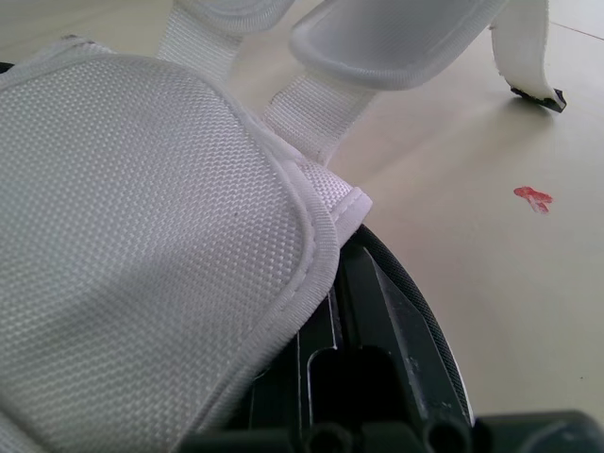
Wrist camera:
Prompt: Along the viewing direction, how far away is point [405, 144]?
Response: 0.148 meters.

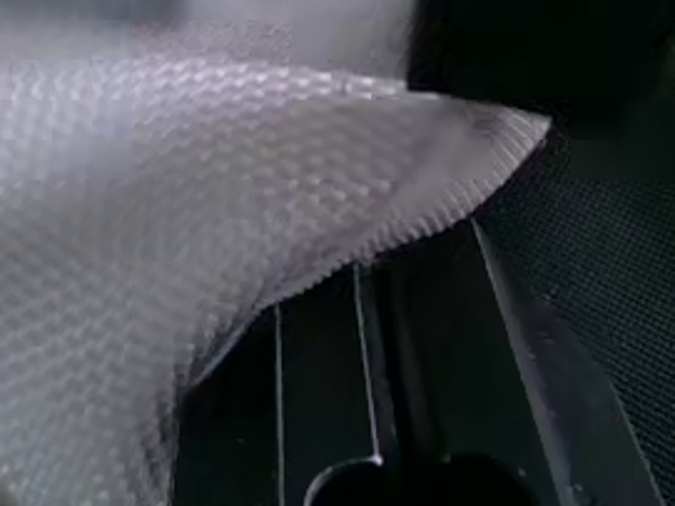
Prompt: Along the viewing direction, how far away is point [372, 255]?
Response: 0.070 meters.

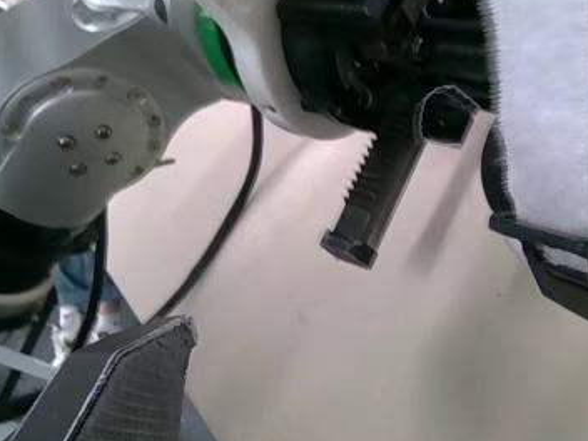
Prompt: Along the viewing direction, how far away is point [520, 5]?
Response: 0.075 meters.

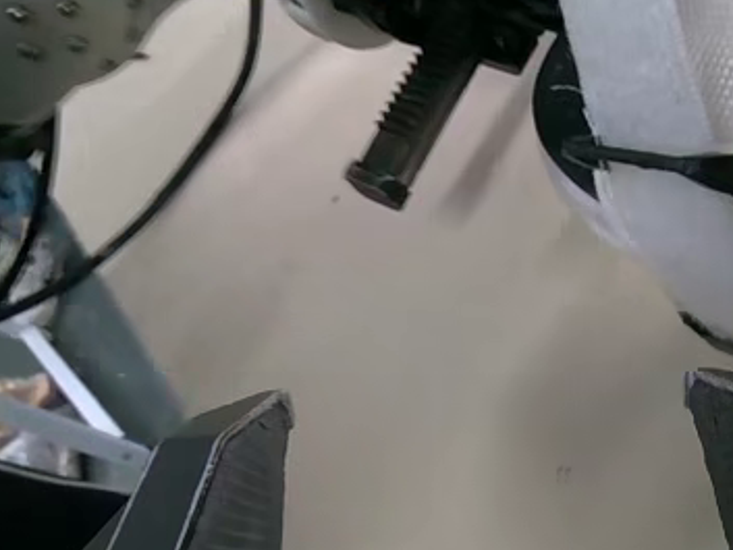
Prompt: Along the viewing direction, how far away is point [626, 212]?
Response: 0.121 meters.

